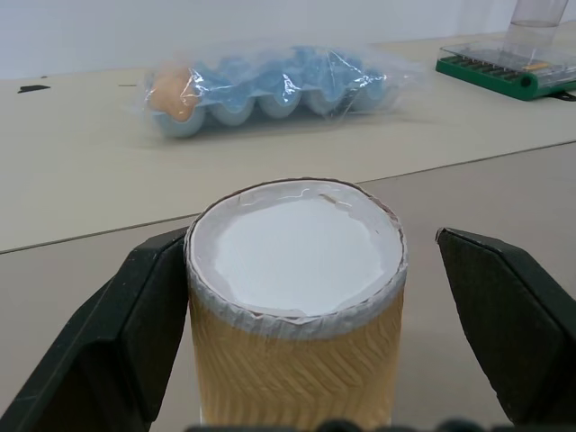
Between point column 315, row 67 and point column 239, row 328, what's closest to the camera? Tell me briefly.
It looks like point column 239, row 328 is nearer.
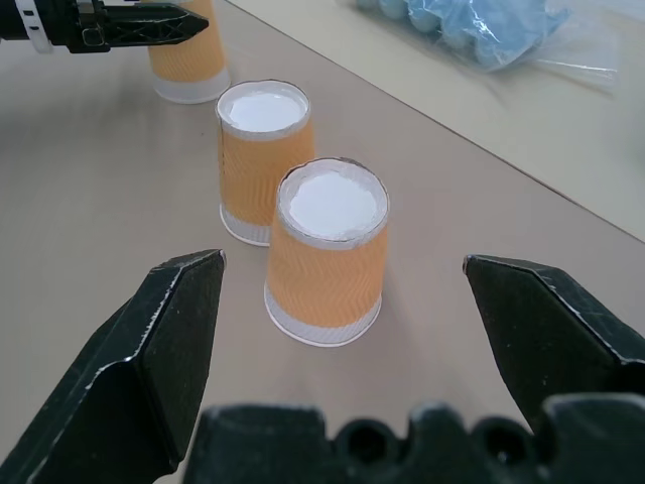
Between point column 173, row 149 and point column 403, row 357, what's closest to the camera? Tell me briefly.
It looks like point column 403, row 357 is nearer.
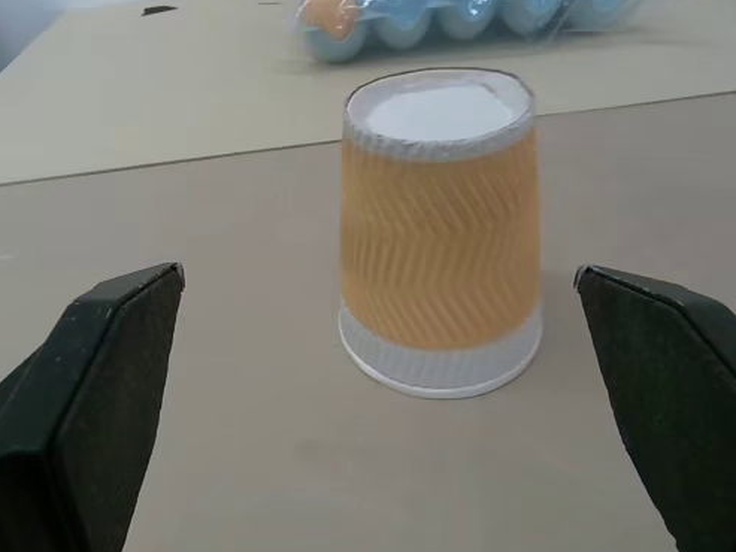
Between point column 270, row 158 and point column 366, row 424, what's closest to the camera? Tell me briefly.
It looks like point column 366, row 424 is nearer.
